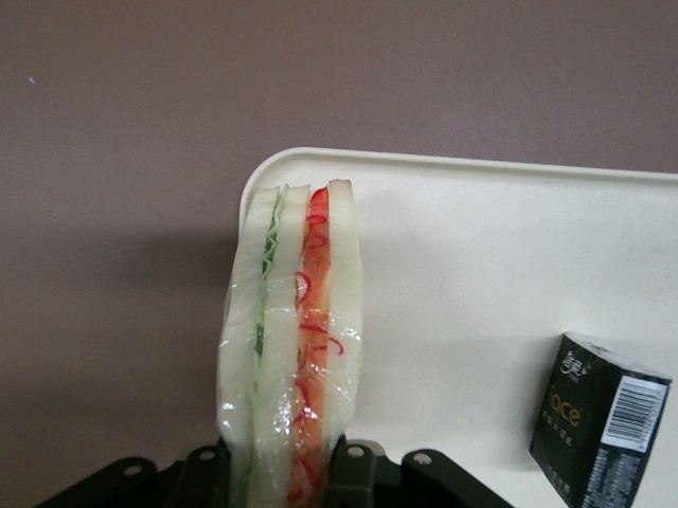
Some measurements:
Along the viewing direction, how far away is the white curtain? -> Not visible
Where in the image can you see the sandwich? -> column 291, row 339
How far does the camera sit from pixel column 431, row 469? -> 106 mm
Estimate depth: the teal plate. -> Not in the image
